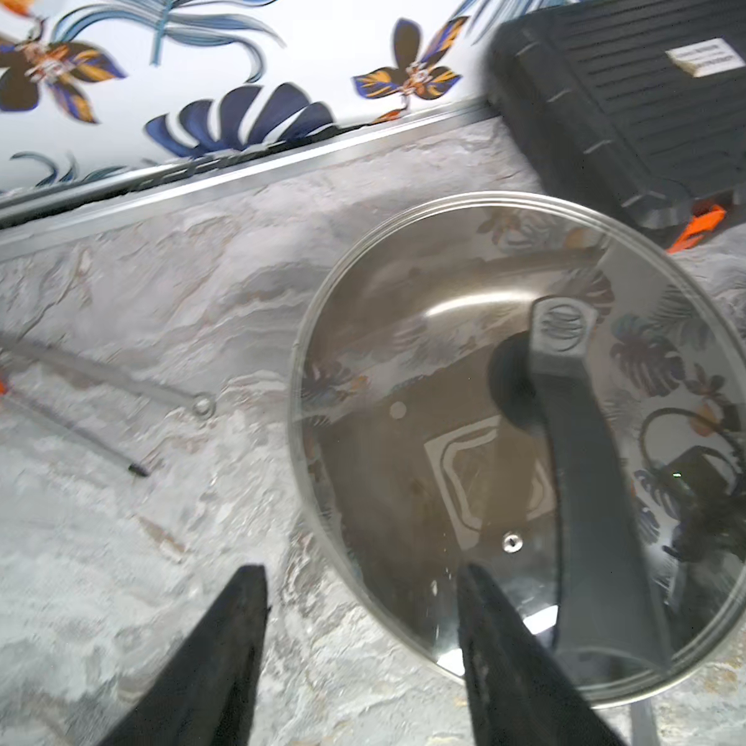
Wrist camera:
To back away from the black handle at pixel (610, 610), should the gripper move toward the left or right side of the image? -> left
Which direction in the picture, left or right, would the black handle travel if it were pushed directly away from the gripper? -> right
